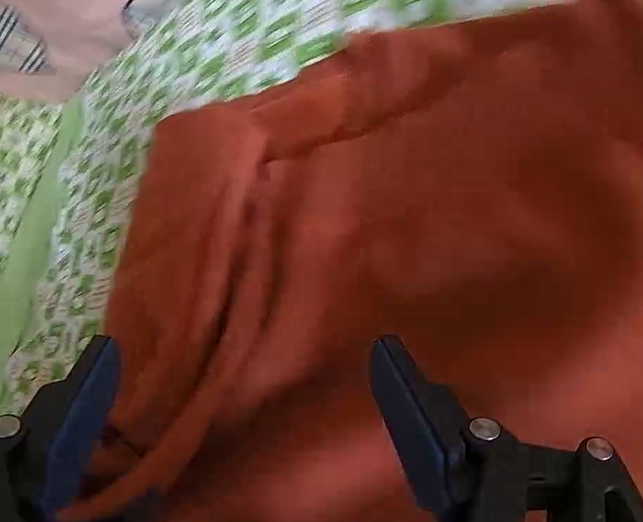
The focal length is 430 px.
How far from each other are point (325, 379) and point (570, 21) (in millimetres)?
187

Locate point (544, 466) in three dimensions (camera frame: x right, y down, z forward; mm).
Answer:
(48, 43, 75)

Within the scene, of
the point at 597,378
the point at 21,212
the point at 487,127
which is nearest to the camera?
the point at 597,378

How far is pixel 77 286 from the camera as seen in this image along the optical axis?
39.5 centimetres

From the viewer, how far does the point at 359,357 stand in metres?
0.17

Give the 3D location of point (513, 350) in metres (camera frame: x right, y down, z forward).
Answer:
(0.061, 0.028, 0.125)

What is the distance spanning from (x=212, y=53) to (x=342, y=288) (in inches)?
11.06

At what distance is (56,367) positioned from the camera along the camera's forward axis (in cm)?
36.2

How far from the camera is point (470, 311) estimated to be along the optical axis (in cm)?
14.1

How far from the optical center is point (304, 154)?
0.781 feet

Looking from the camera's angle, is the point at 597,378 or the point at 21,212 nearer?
the point at 597,378

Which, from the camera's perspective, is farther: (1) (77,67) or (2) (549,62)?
(1) (77,67)

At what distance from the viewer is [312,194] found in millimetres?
213

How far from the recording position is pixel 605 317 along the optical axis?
0.11 metres

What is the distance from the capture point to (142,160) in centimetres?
38.2

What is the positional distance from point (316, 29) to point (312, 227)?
6.30 inches

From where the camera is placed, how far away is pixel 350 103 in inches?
9.33

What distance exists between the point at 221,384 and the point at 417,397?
0.384 feet

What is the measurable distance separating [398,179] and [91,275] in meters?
0.33

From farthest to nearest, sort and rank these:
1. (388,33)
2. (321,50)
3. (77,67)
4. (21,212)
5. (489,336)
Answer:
1. (21,212)
2. (77,67)
3. (321,50)
4. (388,33)
5. (489,336)

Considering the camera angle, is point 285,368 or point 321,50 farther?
point 321,50

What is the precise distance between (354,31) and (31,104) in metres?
0.68

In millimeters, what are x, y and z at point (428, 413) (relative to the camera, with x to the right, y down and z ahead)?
(23, 32, 86)
